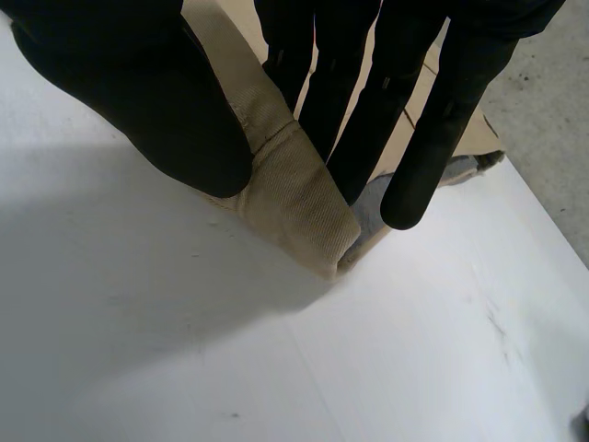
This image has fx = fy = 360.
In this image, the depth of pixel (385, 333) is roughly 16 centimetres.
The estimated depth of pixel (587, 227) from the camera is 50 centimetres.
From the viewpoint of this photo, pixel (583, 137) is 49 centimetres away.
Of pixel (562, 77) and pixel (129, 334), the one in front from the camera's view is pixel (129, 334).
